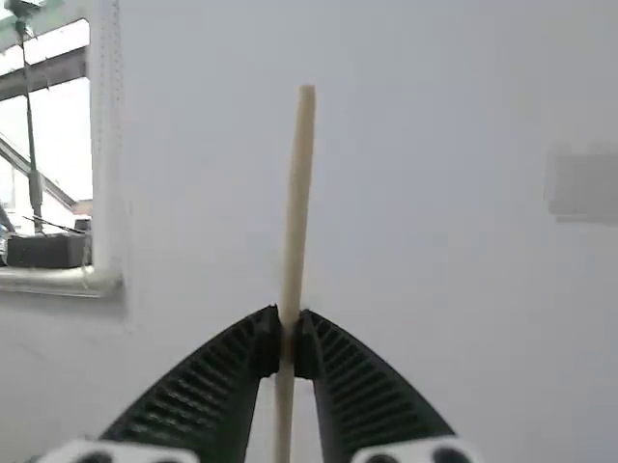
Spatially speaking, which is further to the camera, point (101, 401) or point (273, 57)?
point (101, 401)

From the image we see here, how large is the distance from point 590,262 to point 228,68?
0.405m

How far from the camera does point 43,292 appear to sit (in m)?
0.615

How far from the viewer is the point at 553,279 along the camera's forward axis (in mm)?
359

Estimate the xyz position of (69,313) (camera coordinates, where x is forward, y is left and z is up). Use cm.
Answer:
(63.5, 36.3, -11.9)

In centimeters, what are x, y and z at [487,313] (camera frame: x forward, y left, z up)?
(38.3, -14.8, -7.1)

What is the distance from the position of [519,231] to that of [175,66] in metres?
0.424

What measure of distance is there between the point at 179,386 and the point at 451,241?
337 mm

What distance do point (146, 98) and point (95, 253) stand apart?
0.714ft

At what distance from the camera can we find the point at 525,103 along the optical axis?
361mm

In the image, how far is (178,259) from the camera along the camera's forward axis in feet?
1.764

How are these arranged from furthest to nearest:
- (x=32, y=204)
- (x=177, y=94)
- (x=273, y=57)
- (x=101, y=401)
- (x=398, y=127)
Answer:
(x=32, y=204), (x=101, y=401), (x=177, y=94), (x=273, y=57), (x=398, y=127)

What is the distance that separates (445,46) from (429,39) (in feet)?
0.056

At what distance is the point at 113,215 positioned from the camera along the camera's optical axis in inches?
22.82

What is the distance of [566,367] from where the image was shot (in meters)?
0.360

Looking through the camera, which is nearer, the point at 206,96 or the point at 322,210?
the point at 322,210

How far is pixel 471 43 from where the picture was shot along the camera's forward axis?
378 mm

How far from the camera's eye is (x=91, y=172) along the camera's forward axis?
58.0 cm

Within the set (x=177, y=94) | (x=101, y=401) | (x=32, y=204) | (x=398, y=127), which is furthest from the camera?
(x=32, y=204)

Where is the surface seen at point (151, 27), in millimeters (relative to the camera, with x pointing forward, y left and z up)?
(538, 206, 252)

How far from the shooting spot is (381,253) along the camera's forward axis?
422 millimetres

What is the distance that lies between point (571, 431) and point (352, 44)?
1.299ft

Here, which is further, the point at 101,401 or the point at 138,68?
the point at 101,401
